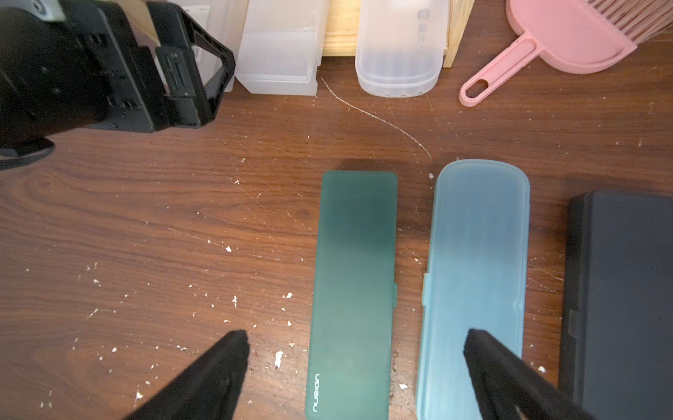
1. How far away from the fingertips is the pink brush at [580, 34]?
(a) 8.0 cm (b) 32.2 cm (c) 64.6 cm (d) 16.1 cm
b
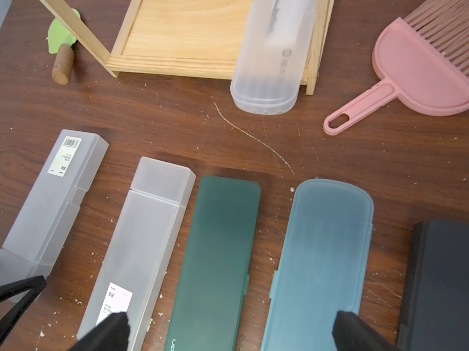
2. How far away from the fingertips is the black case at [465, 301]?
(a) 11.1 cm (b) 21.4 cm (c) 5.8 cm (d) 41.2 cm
b
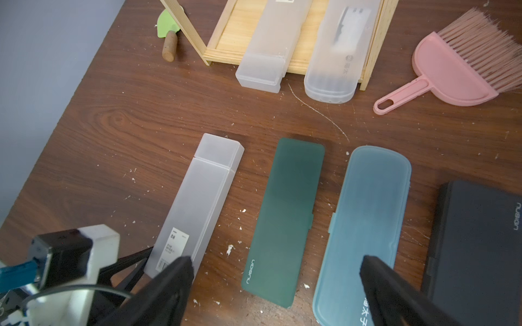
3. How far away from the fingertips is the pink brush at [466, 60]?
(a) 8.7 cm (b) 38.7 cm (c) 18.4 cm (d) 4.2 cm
b
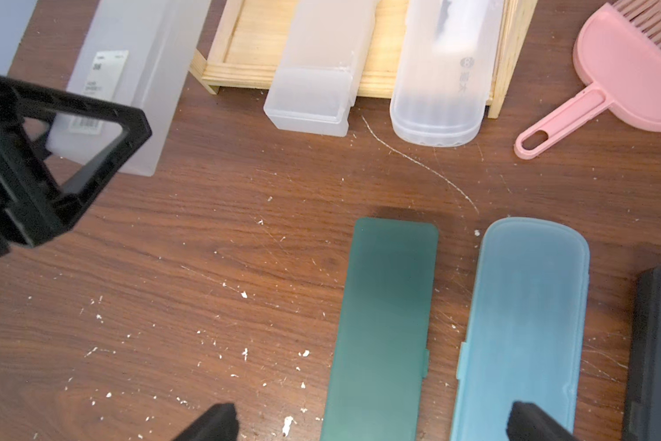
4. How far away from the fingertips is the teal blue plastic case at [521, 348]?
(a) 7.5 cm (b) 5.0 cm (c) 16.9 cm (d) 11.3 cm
c
